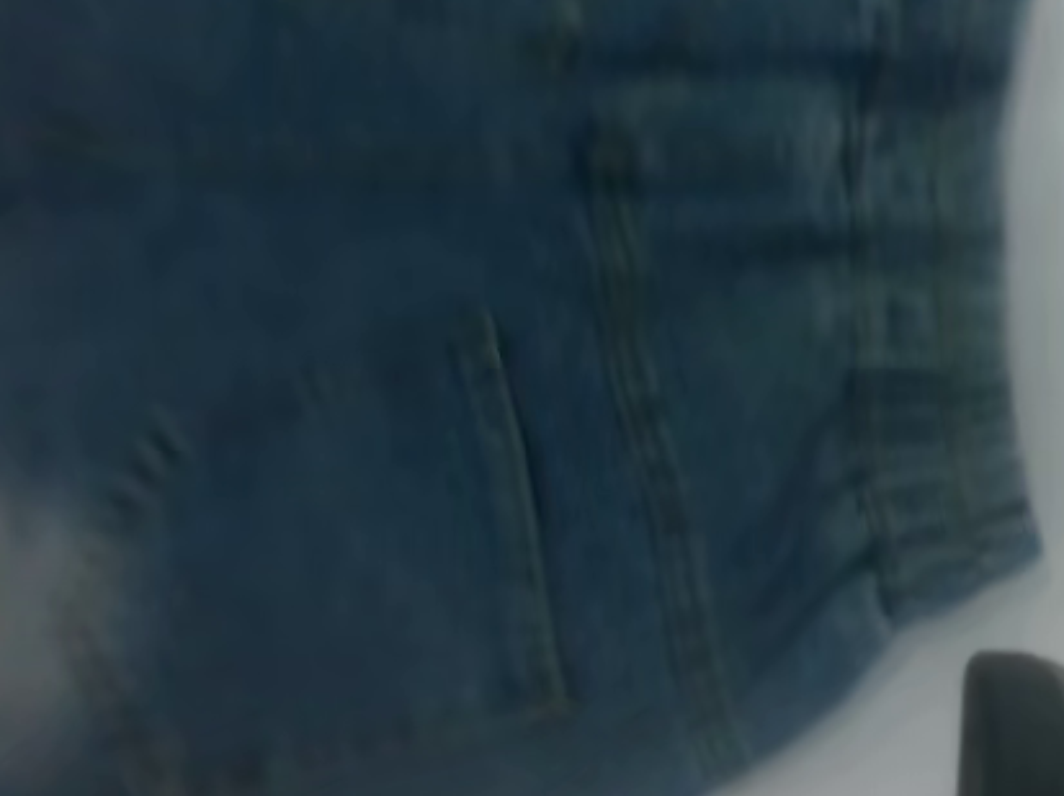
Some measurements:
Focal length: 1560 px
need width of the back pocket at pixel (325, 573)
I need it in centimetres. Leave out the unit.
12.8
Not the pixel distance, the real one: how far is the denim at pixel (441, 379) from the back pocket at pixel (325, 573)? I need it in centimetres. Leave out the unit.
6.2
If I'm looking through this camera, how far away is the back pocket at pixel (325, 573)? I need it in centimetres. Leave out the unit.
42.8
